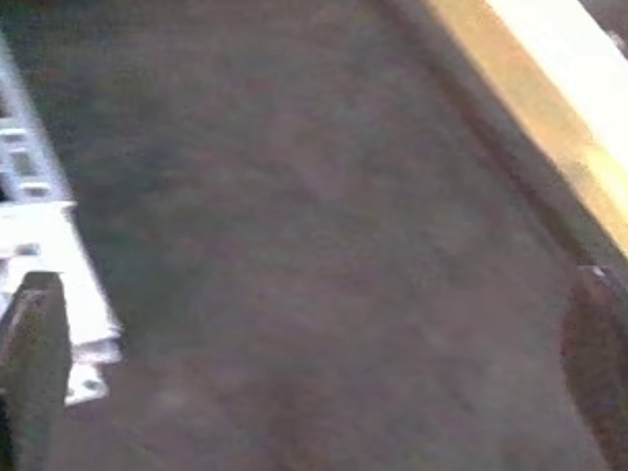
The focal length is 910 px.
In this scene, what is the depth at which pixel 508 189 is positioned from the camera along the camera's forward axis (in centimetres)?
35.5

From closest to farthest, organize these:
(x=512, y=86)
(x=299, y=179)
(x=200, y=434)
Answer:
(x=200, y=434) → (x=299, y=179) → (x=512, y=86)

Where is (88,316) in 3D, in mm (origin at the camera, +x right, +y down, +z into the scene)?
(-57, 21, 225)

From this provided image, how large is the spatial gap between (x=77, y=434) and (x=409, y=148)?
17.6 cm

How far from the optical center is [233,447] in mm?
236

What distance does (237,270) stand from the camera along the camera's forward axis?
0.883 feet

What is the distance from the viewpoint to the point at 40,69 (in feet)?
0.919

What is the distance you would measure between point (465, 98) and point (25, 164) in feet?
0.644

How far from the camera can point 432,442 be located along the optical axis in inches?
10.53

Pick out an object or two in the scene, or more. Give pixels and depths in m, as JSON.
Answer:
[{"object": "brass rail", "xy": [541, 111], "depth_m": 0.394}]

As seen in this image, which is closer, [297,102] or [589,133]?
[297,102]

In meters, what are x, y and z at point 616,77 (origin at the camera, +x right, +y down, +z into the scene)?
(0.170, -0.089, 0.522)

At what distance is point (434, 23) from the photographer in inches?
15.40

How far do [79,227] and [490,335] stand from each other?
139 mm

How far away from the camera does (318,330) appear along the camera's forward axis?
10.65 inches

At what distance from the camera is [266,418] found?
245mm

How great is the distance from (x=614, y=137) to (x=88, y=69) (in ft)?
0.896

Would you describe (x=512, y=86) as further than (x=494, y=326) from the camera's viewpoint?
Yes
